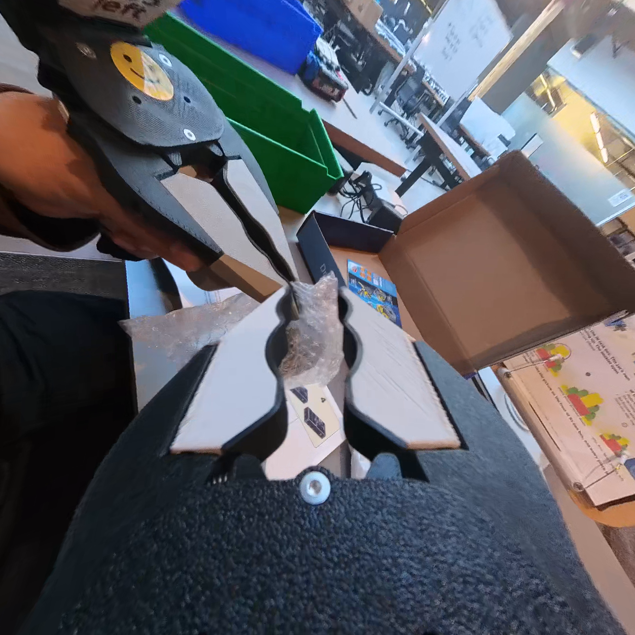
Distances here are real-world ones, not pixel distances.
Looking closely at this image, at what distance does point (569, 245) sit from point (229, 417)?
0.58 meters

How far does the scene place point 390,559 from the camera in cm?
4.3

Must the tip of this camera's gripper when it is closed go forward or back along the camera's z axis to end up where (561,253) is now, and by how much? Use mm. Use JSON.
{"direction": "forward", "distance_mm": 290}

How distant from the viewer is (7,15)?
107mm

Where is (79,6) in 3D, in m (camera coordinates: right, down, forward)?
(-0.091, -0.119, 0.102)

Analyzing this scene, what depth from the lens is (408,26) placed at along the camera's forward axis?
2.84 meters

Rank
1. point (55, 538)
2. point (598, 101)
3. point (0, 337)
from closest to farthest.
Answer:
point (55, 538), point (0, 337), point (598, 101)

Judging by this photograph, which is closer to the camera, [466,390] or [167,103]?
[466,390]

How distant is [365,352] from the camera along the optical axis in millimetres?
91

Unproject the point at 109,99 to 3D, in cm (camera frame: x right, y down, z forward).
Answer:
(-8.6, -9.0, 11.0)

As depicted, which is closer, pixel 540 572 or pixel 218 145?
pixel 540 572

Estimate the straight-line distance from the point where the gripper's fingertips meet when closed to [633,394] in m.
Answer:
0.59

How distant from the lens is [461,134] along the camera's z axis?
4129mm

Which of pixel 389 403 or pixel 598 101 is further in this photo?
pixel 598 101

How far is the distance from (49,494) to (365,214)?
0.70 metres

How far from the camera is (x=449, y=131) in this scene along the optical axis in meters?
4.10

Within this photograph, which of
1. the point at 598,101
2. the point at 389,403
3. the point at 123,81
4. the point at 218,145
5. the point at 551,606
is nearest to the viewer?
the point at 551,606

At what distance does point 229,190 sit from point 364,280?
0.39m

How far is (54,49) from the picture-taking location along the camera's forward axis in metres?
0.10

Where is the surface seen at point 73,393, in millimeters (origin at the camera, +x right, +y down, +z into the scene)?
(-254, 79, 278)

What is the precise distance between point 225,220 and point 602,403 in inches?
24.91

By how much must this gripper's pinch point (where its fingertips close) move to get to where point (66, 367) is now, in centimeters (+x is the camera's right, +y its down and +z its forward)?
(-27.0, 6.8, 13.4)

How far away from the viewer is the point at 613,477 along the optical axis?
424mm

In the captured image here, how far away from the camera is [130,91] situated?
0.12 meters

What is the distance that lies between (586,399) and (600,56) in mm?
8255

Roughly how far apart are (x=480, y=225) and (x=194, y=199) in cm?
54.3

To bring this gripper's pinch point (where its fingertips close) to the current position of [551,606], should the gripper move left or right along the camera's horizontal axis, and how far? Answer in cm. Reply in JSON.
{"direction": "right", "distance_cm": 3.4}
